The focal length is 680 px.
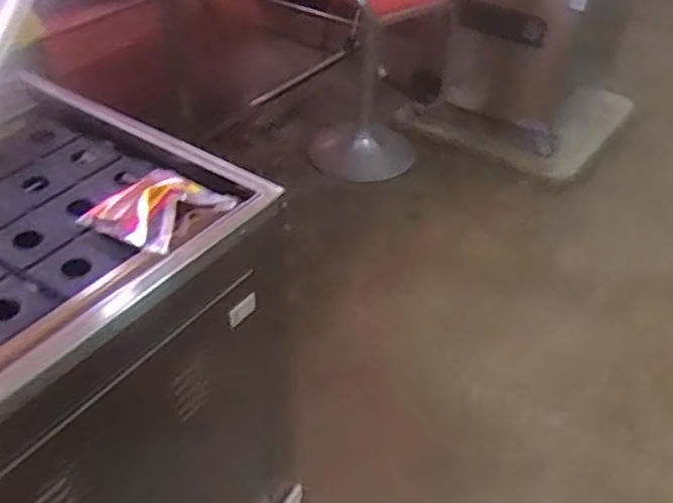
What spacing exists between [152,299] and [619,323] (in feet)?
5.180

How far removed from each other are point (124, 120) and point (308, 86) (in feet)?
5.496

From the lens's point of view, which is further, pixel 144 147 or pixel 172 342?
pixel 144 147

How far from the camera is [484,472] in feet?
5.317

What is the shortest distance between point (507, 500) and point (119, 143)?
3.852ft

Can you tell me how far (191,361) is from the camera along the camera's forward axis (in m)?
0.870

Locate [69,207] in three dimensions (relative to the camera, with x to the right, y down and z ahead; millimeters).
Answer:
(-362, -59, 926)

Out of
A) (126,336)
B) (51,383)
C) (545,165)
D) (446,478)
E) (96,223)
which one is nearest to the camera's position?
(51,383)

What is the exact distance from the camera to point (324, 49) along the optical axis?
2.630 meters

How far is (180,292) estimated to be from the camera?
2.627ft

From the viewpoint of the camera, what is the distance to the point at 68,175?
3.267 ft

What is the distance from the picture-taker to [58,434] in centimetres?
71.4

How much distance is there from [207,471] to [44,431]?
43.4 cm

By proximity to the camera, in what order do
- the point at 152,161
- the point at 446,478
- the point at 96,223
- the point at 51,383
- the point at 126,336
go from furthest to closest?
the point at 446,478 > the point at 152,161 > the point at 96,223 > the point at 126,336 > the point at 51,383

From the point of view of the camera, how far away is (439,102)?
2557mm

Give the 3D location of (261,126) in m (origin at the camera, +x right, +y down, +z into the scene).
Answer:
(-0.285, -0.477, 2.600)

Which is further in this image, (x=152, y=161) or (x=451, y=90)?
(x=451, y=90)

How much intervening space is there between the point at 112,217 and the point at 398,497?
3.344 ft

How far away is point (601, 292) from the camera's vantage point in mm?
2093

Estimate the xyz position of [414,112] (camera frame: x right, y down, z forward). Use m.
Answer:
(0.307, -0.548, 2.687)

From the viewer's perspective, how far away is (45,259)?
840 mm

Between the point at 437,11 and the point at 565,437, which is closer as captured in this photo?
the point at 565,437

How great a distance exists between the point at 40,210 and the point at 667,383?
5.214 feet
